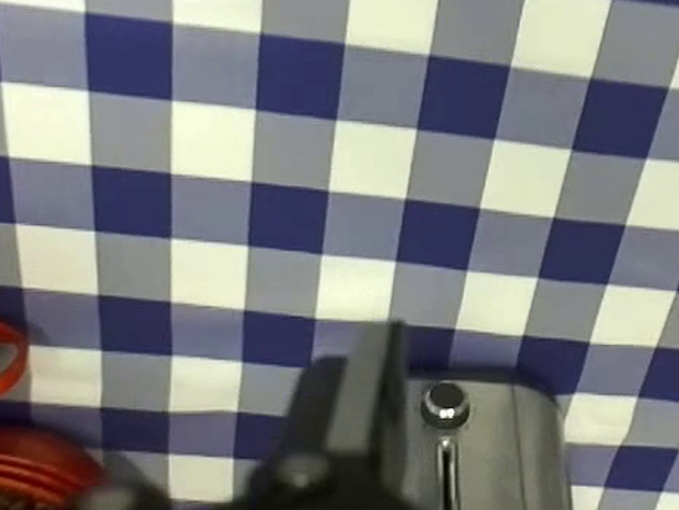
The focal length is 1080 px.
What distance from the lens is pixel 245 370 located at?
65.8 centimetres

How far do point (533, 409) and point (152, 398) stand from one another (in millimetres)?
232

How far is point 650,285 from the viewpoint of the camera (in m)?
0.596

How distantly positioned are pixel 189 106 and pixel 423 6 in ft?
0.422

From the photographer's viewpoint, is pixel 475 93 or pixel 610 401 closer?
pixel 475 93

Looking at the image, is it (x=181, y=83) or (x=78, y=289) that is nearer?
(x=181, y=83)

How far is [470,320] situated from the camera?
0.622 metres

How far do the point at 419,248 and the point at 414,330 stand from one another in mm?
61

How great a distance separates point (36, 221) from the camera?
602 millimetres

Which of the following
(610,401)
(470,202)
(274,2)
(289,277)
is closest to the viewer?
(274,2)

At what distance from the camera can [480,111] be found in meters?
0.537

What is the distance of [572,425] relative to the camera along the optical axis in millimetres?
668

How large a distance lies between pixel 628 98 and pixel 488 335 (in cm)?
17.1

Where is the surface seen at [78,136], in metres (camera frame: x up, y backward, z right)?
(0.060, -0.566, -0.128)

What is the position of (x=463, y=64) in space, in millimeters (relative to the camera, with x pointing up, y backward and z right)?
(93, -522, 61)

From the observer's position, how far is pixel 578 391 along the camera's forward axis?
650 millimetres

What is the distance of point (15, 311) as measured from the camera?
2.106 ft

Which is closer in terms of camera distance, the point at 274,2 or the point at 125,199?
the point at 274,2

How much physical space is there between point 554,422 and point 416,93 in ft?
0.689

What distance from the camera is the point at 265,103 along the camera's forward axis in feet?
1.789

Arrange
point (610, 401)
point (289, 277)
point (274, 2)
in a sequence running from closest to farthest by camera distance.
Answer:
1. point (274, 2)
2. point (289, 277)
3. point (610, 401)

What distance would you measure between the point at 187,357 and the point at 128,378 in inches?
1.59

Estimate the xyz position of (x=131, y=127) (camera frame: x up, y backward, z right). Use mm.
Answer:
(64, -560, -102)
